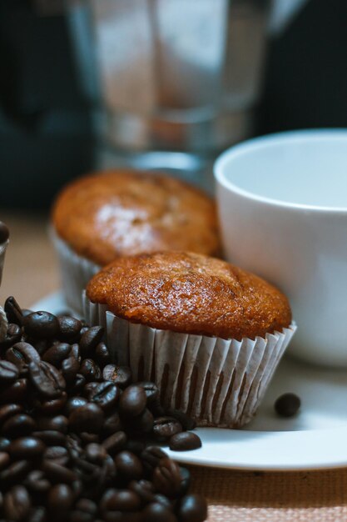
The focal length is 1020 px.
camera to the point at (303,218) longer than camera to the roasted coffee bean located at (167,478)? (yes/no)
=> Yes.
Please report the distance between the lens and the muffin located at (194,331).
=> Looks like 33.7 centimeters.
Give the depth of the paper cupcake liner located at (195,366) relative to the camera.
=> Its depth is about 34.4 centimeters.
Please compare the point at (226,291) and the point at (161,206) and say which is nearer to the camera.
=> Pretty sure it's the point at (226,291).
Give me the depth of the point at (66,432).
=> Estimated at 32.1 centimeters.
